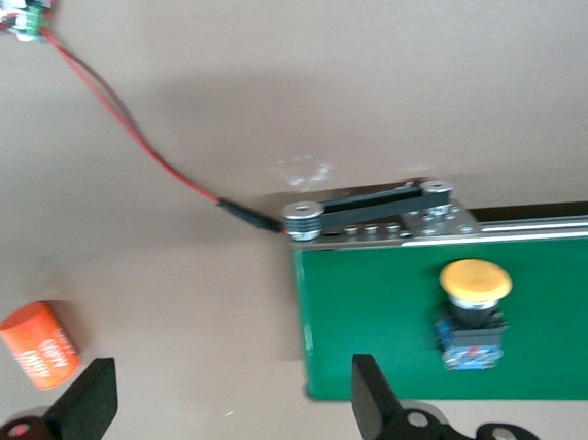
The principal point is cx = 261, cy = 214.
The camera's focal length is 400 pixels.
> Assuming the axes x right, y up, z backward, what is the location of the yellow button in inches relative to the camera?
(5.6, -1.8, -10.4)
> State the position of the orange cylinder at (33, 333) relative to the fingertips of the gripper as x, y, z values in inches, with the camera axes being x right, y up, z backward.
(-8.6, -2.2, -9.1)
